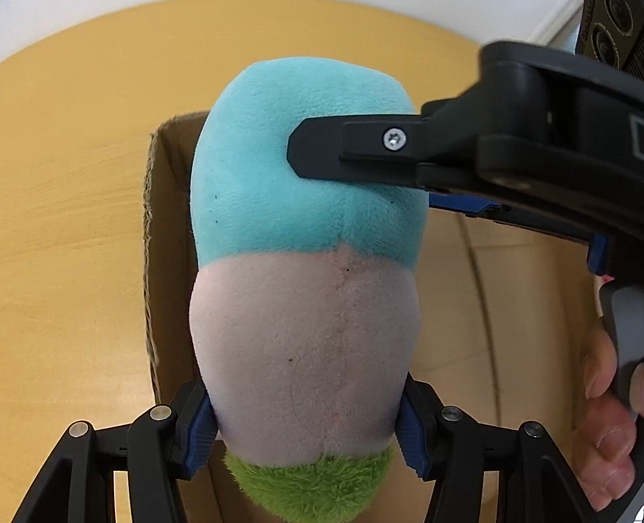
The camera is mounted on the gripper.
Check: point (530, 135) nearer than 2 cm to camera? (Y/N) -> N
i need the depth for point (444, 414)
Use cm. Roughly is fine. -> approximately 8 cm
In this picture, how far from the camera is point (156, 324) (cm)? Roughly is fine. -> approximately 13 cm
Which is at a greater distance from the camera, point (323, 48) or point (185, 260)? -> point (323, 48)
